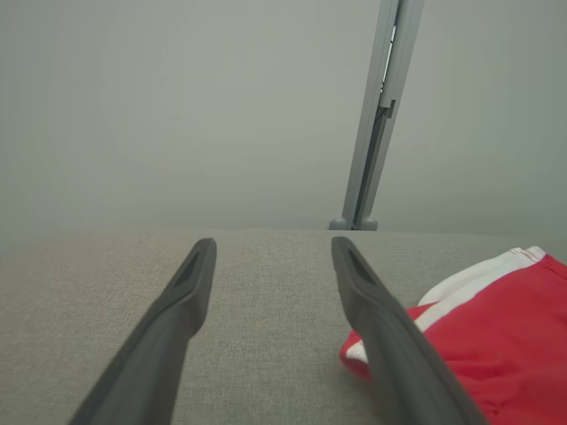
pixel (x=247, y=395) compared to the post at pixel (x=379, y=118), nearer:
Pixel (x=247, y=395)
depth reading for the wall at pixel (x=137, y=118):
23 inches
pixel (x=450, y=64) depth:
22 inches
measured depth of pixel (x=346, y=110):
23 inches
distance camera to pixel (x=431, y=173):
26 inches
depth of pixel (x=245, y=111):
23 inches
